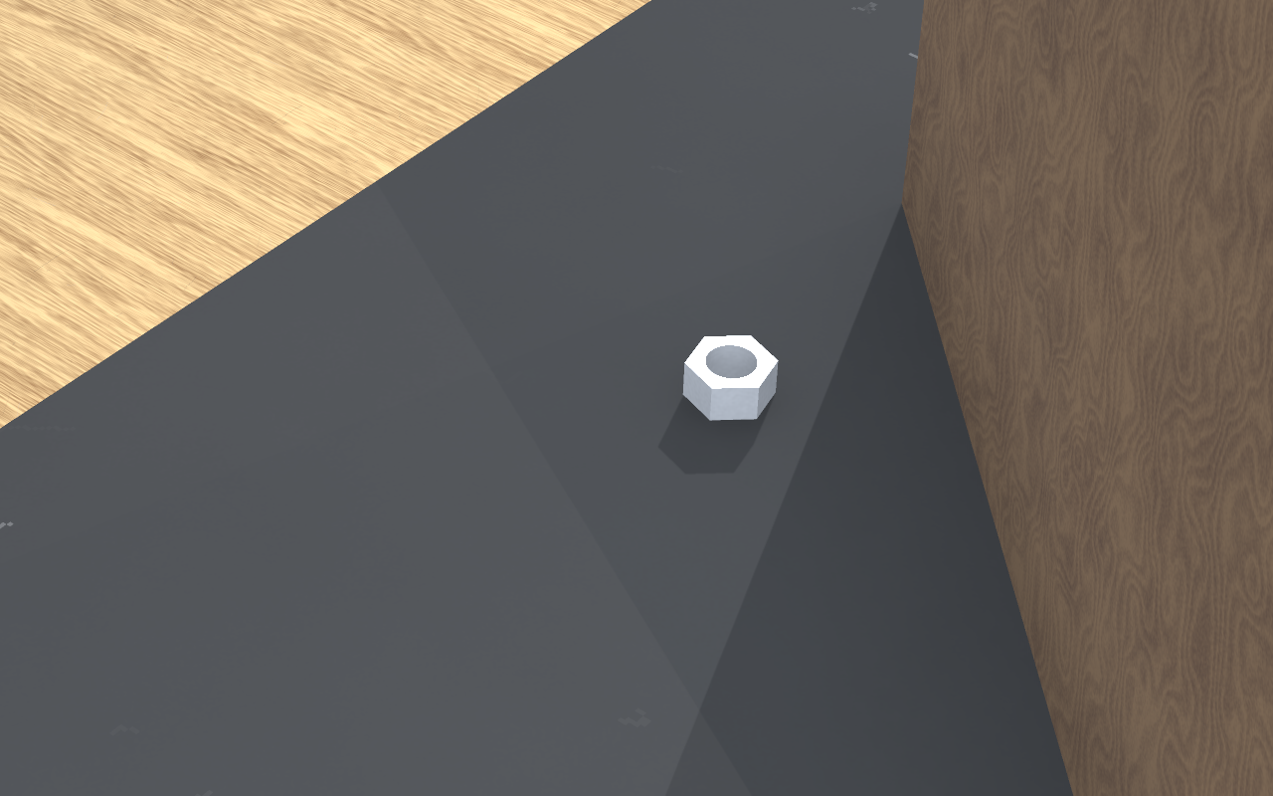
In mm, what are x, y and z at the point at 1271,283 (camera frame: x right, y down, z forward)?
(66, -12, 291)

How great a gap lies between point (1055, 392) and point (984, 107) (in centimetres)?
5.6

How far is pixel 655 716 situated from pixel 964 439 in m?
0.08

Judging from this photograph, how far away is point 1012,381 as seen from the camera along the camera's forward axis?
1.341 feet

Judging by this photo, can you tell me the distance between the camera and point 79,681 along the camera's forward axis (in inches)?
15.54

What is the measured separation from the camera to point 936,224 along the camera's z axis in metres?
0.46

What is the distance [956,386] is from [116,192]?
1.48 m

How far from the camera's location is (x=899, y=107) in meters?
0.51

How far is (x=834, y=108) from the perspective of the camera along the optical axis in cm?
50.8

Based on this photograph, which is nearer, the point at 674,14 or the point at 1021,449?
the point at 1021,449

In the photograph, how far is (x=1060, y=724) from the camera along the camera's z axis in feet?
1.28

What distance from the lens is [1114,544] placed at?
35.7 centimetres

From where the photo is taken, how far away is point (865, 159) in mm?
496

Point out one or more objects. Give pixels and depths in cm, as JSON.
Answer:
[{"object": "nut", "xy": [730, 377], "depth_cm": 44.9}]

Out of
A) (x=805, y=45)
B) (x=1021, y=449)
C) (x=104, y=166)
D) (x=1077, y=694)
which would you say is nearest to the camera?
(x=1077, y=694)

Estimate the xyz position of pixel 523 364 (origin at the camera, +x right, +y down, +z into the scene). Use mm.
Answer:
(-18, -5, 450)

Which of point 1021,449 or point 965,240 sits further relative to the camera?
point 965,240

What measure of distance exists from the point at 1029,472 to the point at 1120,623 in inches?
1.93
